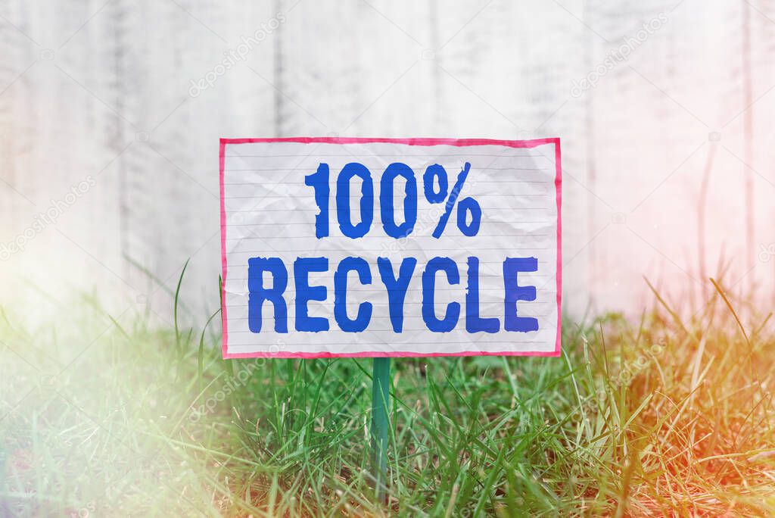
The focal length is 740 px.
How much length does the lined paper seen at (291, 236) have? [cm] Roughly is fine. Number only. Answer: 15
